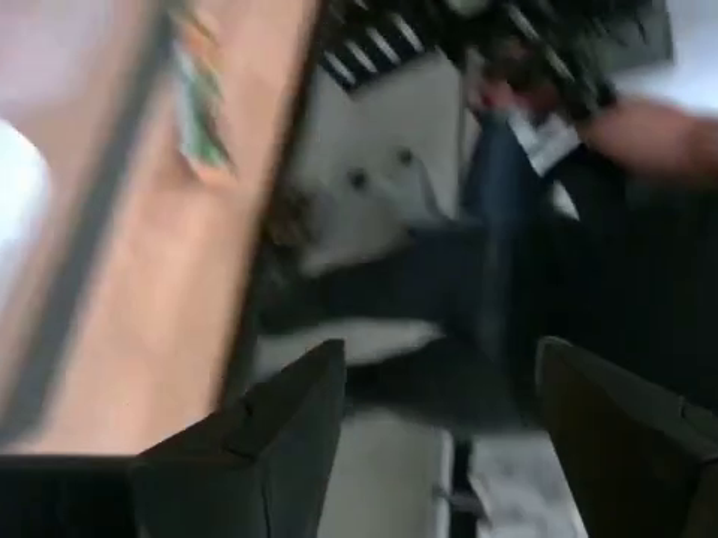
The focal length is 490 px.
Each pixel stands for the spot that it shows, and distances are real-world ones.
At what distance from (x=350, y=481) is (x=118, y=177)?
1268mm

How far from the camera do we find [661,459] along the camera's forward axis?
0.06 metres

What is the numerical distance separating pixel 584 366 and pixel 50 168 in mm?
323

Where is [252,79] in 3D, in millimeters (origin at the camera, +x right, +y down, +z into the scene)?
(-95, -169, 436)

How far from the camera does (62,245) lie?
0.30m

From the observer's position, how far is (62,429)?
285 mm

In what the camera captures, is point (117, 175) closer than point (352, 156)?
Yes

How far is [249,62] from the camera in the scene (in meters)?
0.44

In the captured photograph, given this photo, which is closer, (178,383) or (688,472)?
(688,472)

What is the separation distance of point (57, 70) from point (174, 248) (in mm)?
131

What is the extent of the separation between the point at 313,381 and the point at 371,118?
78.45 inches

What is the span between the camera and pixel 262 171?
1.414ft

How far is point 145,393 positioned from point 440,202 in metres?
2.06

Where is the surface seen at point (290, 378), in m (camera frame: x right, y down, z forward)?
(-0.012, 0.019, 0.083)

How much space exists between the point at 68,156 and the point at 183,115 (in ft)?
0.31

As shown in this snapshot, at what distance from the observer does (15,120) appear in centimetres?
28.9

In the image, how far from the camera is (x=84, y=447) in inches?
11.53

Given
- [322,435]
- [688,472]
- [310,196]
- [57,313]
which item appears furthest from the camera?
[310,196]

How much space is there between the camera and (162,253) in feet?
1.14

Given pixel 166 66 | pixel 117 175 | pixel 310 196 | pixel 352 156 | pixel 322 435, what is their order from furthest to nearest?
1. pixel 352 156
2. pixel 310 196
3. pixel 166 66
4. pixel 117 175
5. pixel 322 435

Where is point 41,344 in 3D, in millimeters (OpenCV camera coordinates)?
(-182, 43, 284)

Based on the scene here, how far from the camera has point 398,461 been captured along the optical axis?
1523 millimetres

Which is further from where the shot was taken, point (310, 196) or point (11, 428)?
point (310, 196)
